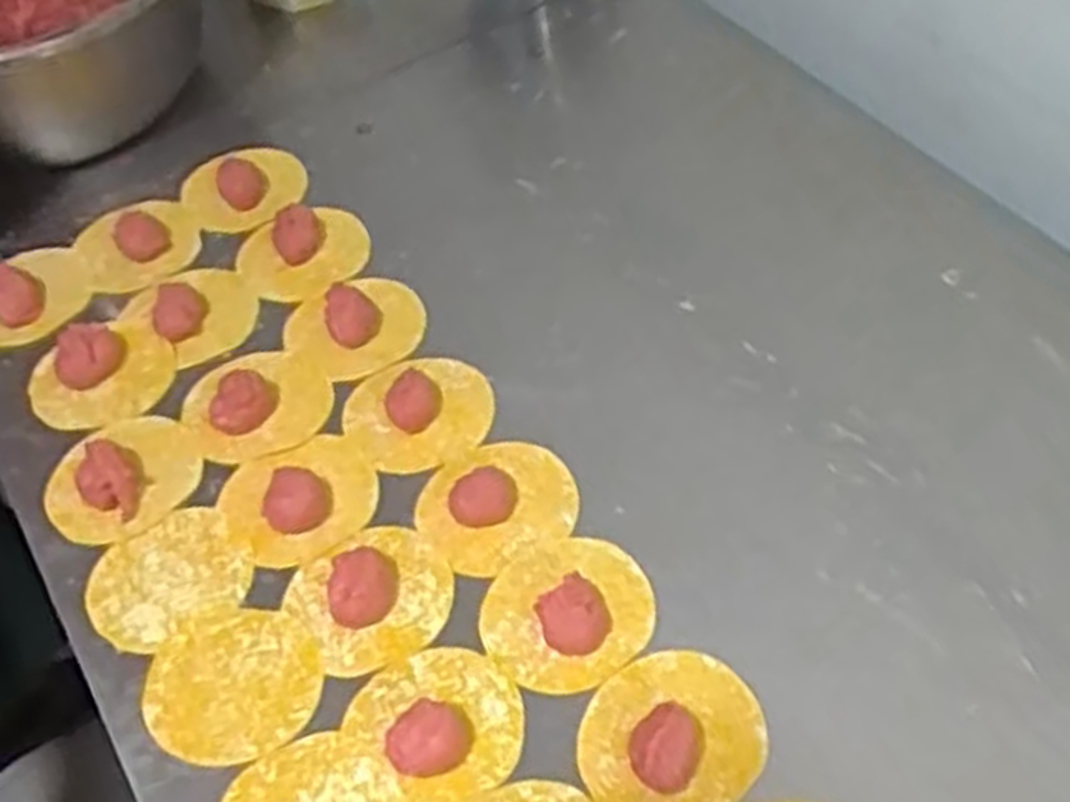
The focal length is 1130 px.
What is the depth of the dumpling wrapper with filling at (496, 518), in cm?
60.9
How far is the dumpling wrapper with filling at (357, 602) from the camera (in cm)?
57.9
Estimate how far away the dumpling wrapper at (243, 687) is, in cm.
56.0
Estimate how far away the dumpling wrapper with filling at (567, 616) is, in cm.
56.1
